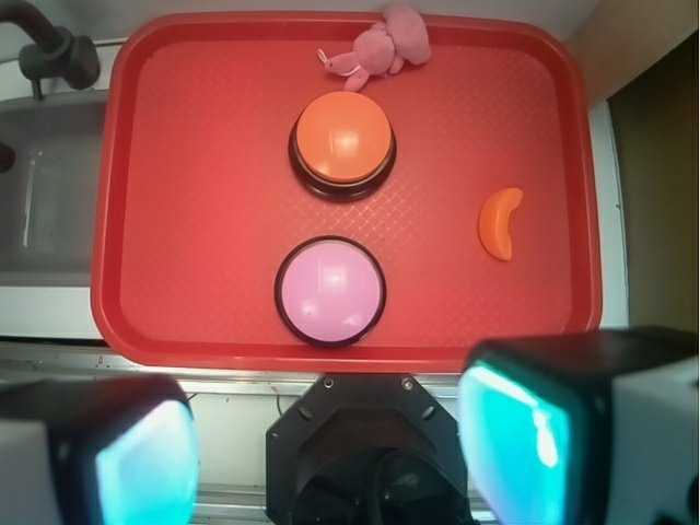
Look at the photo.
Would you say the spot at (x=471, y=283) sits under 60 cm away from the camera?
yes
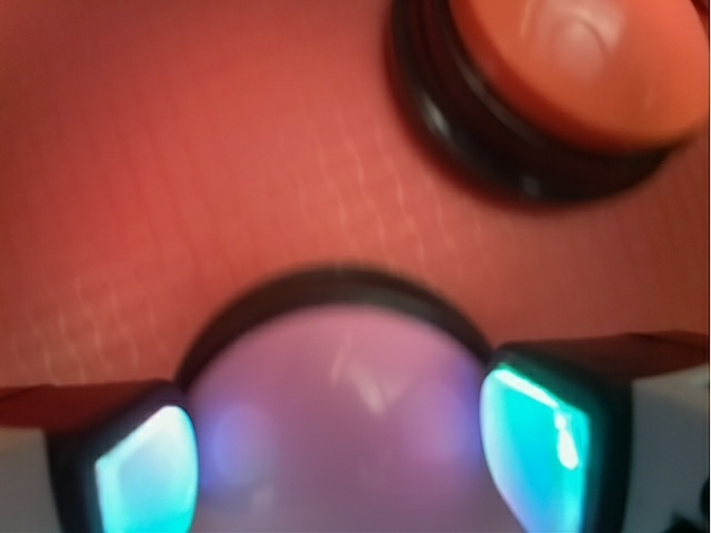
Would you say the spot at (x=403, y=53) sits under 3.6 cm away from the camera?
no
